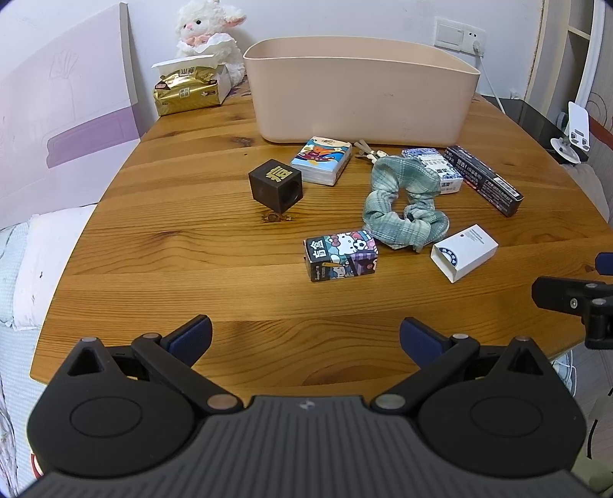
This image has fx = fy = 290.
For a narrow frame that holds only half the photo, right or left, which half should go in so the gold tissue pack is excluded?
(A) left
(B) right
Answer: B
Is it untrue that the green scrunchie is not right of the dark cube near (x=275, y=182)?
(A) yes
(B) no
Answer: A
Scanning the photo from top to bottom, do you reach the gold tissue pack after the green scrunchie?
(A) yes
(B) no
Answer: B
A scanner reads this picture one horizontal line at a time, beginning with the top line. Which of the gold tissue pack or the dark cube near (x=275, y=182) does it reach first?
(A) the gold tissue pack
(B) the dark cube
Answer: A
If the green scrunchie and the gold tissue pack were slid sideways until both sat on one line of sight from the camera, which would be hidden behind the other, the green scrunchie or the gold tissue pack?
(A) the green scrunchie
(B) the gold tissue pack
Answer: B
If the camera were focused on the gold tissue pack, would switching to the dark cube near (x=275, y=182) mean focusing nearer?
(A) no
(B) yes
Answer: B
